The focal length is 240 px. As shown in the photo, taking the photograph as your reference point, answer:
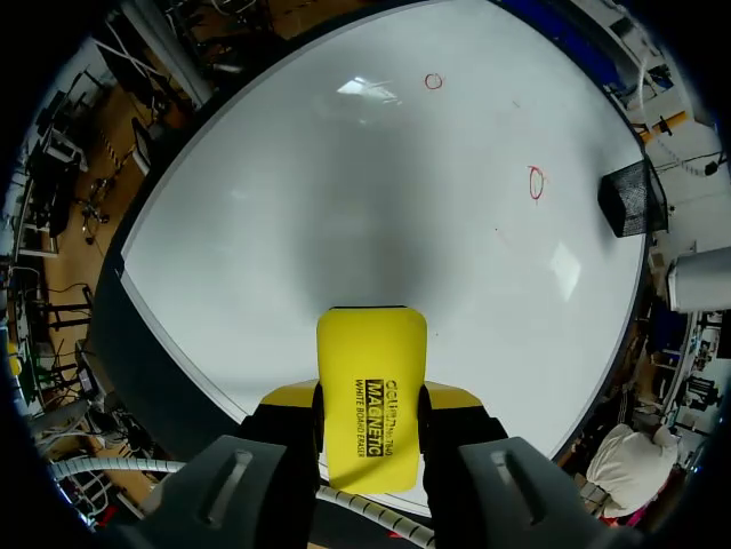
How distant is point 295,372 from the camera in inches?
6.81

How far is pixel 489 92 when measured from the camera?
191 mm

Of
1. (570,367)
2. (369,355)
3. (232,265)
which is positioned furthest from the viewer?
(570,367)

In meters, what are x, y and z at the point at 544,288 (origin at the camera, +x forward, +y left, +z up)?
(0.190, -0.167, -0.008)

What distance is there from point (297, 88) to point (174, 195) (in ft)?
0.533

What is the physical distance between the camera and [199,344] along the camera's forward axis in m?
0.167

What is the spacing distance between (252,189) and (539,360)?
31.0 centimetres

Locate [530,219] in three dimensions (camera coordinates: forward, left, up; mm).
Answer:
(190, -153, 59)

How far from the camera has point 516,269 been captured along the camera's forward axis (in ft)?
0.616

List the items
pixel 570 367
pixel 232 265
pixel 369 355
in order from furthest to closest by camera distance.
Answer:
pixel 570 367
pixel 232 265
pixel 369 355

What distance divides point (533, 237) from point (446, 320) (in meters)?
0.121

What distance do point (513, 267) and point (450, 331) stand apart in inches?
3.22

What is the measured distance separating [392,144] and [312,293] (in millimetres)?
140

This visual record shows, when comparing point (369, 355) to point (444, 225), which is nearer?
point (369, 355)

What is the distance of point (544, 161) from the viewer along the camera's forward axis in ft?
0.636

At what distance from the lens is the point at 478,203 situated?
0.611ft

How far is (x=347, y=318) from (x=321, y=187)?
126mm

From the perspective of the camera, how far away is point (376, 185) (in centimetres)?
18.0

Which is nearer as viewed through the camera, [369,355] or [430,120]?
[369,355]

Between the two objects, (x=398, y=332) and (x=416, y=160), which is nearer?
(x=398, y=332)

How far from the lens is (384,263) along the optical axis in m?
0.180

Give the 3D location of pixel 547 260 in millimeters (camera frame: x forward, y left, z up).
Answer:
(191, -174, 20)

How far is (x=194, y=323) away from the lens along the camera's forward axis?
0.548 ft
